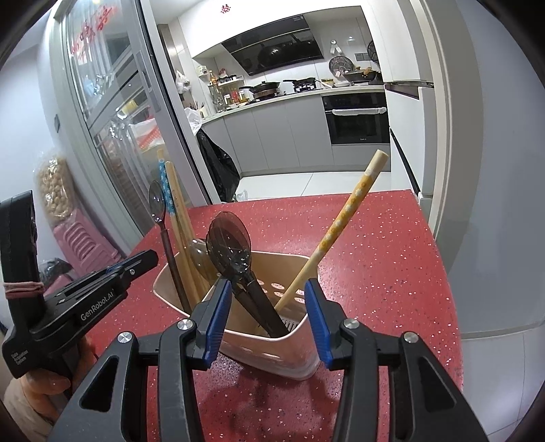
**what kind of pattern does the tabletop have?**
small speckles

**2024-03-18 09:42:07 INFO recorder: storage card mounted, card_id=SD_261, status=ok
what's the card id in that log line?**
SD_261

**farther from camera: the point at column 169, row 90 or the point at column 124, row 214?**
point at column 124, row 214

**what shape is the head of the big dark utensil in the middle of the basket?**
oval

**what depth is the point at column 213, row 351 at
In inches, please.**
3

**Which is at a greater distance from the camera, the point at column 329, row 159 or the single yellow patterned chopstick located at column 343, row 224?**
point at column 329, row 159

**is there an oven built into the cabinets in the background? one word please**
yes

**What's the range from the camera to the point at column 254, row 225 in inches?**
18

